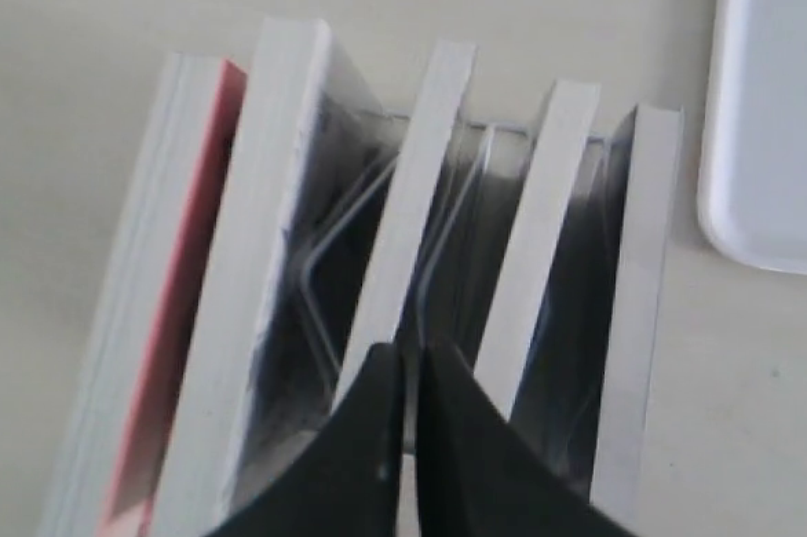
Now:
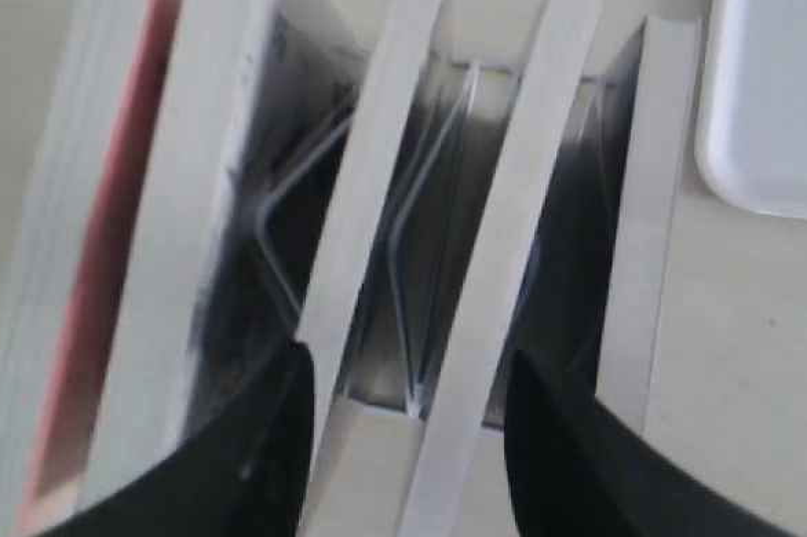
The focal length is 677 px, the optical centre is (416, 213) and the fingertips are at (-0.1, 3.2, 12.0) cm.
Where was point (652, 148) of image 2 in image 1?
[642, 213]
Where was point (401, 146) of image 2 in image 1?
[430, 209]
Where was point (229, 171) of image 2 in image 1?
[283, 231]
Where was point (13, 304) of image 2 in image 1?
[96, 350]
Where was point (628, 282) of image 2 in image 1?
[626, 325]
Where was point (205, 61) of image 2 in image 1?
[265, 137]
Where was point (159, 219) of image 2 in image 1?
[225, 274]
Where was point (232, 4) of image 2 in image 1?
[287, 89]
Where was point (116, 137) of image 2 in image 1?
[189, 204]
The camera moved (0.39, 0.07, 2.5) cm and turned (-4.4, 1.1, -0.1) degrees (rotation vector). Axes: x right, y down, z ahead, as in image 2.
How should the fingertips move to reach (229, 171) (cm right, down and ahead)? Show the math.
Match in image 1: (283, 231)
Lens distortion: small
With the camera's turn undone = (283, 231) rotated by (4.4, -1.1, 0.1) degrees = (269, 179)
Disparity in x = 269 − 229 = 40 px
Pixels from centre = 269 − 416 = -147 px
Depth = (focal length × move right − pixels from centre × move ahead) ÷ disparity = (677 × 0.39 − (-147) × 2.5) ÷ 40 = (264.03 − (-367.5)) ÷ 40 = 631.53 ÷ 40 = 15.8 cm
Right of the camera = (x − centre x) × depth ÷ focal length = (229 − 416) × 15.8 ÷ 677 = -4.4 cm
Down from the camera = (y − centre y) × depth ÷ focal length = (171 − 213) × 15.8 ÷ 677 = -1.0 cm
Offset = (right, down, depth) − fingertips = (-4.4, -1.0, 15.8) − (-0.1, 3.2, 12.0) = (-4.3, -4.2, 3.8) cm
Between the fingers? no
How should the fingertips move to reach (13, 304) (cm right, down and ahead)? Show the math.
Match in image 1: (96, 350)
Lens distortion: small
With the camera's turn undone = (96, 350) rotated by (4.4, -1.1, 0.1) degrees = (84, 297)
Disparity in x = 84 − 13 = 71 px
Pixels from centre = 84 − 416 = -332 px
Depth = (focal length × move right − pixels from centre × move ahead) ÷ disparity = (677 × 0.39 − (-332) × 2.5) ÷ 71 = (264.03 − (-830)) ÷ 71 = 1094.03 ÷ 71 = 15.4 cm
Right of the camera = (x − centre x) × depth ÷ focal length = (13 − 416) × 15.4 ÷ 677 = -9.2 cm
Down from the camera = (y − centre y) × depth ÷ focal length = (304 − 213) × 15.4 ÷ 677 = 2.1 cm
Offset = (right, down, depth) − fingertips = (-9.2, 2.1, 15.4) − (-0.1, 3.2, 12.0) = (-9.1, -1.1, 3.4) cm
Between the fingers? no
